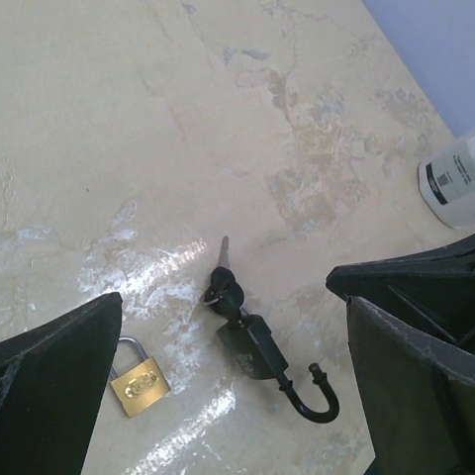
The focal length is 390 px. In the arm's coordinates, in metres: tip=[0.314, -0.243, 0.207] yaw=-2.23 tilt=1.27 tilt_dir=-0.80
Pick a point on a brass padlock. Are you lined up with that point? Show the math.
Brass padlock: pixel (142, 385)
Spot straight below the gripper: (144, 354)
Gap right in the picture ≈ 0.001 m
Gap up in the picture ≈ -0.023 m
Picture right, in the arm's axes = (cos(yaw), sin(yaw)) = (cos(-2.23), sin(-2.23)) = (-0.612, -0.790)
Picture up, in the arm's axes = (-sin(yaw), cos(yaw)) = (0.790, -0.612)
Move = gap right × picture right + gap up × picture up = 0.001 × (-0.612, -0.790) + (-0.023) × (0.790, -0.612) = (-0.019, 0.013) m
New position = tip + move = (0.314, -0.243) + (-0.019, 0.013) = (0.295, -0.230) m
Distance to move = √((-0.019)² + 0.013²) = 0.023 m
Lined up (within 0.02 m)? 0.023 ≥ 0.02, so no
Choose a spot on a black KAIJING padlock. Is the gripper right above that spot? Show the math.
Black KAIJING padlock: pixel (245, 333)
Spot straight below the gripper: (144, 354)
Gap right in the picture ≈ 0.072 m
Gap up in the picture ≈ 0.017 m
Picture right, in the arm's axes = (cos(yaw), sin(yaw)) = (cos(-2.23), sin(-2.23)) = (-0.612, -0.790)
Picture up, in the arm's axes = (-sin(yaw), cos(yaw)) = (0.790, -0.612)
Move = gap right × picture right + gap up × picture up = 0.072 × (-0.612, -0.790) + 0.017 × (0.790, -0.612) = (-0.031, -0.067) m
New position = tip + move = (0.314, -0.243) + (-0.031, -0.067) = (0.283, -0.310) m
Distance to move = √((-0.031)² + (-0.067)²) = 0.074 m
Lined up (within 0.02 m)? 0.074 ≥ 0.02, so no
